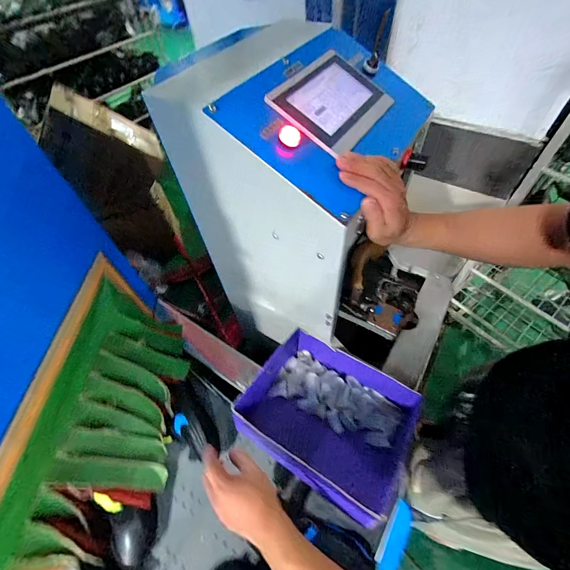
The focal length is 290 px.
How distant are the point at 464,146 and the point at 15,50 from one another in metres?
2.492

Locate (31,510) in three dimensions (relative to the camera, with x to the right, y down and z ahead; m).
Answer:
(-0.433, 0.385, 0.494)

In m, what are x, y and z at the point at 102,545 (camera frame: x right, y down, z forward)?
(-0.365, 0.518, 0.577)

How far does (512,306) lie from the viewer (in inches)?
54.02

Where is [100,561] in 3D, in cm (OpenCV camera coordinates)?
(-36.5, 54.7, 57.3)

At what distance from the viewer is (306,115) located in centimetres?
43.6

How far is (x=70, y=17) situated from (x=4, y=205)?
2081mm

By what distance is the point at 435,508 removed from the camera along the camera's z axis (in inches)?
23.05

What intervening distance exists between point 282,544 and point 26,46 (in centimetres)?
267.3

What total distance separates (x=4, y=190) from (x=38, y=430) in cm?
45.1

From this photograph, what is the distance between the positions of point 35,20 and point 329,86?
7.034 feet

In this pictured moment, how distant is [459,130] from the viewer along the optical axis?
0.947 meters

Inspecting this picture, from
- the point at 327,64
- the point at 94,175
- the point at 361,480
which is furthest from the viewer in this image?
the point at 94,175

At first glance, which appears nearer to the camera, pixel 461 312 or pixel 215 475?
pixel 215 475

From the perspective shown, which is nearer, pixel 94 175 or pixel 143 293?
pixel 143 293

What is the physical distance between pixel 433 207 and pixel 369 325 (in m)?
0.751

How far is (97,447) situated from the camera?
583 mm

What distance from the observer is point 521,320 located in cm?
131.1

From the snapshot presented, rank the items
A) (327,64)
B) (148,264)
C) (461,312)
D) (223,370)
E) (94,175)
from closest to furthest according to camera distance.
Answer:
(327,64)
(223,370)
(461,312)
(94,175)
(148,264)

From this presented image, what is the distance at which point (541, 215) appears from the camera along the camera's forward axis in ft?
1.361

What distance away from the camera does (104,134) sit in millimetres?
1396

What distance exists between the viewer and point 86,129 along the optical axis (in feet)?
4.472

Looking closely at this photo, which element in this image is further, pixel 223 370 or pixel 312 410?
pixel 223 370
